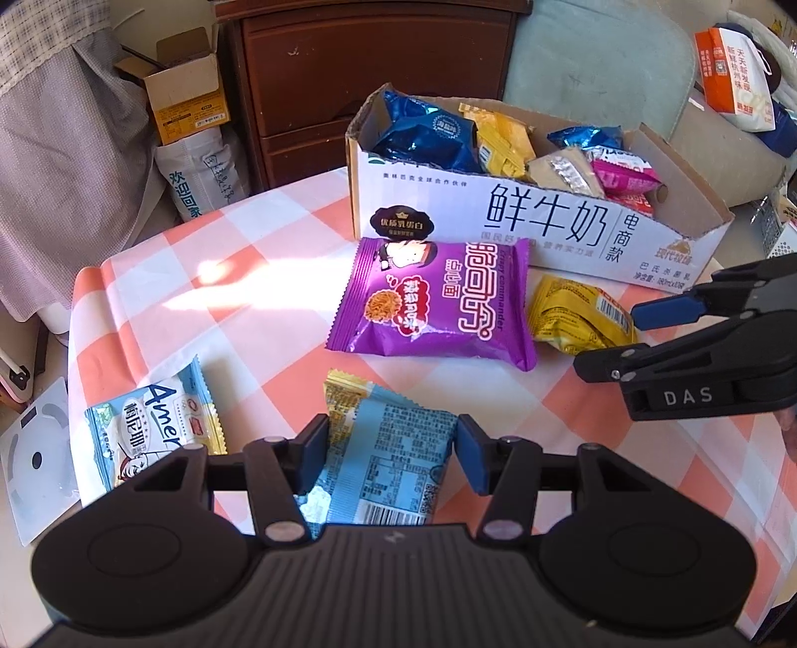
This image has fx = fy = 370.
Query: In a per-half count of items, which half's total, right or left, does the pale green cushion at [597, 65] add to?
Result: right
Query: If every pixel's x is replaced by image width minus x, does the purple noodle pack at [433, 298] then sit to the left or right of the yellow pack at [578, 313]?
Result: right
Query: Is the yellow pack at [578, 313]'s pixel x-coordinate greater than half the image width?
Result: yes
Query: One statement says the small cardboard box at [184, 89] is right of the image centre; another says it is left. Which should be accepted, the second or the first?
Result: the second
